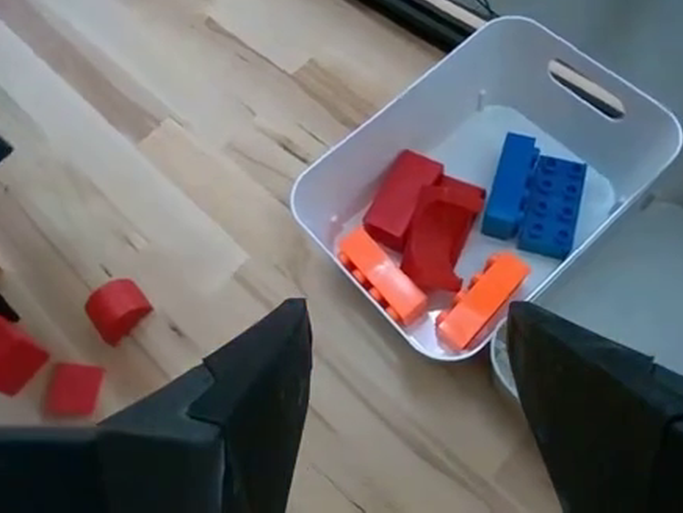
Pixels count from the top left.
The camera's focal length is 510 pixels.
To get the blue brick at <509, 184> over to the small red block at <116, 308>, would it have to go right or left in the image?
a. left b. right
a
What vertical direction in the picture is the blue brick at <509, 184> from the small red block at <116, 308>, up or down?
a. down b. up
b
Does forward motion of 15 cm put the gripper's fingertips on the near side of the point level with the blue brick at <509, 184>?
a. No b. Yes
b
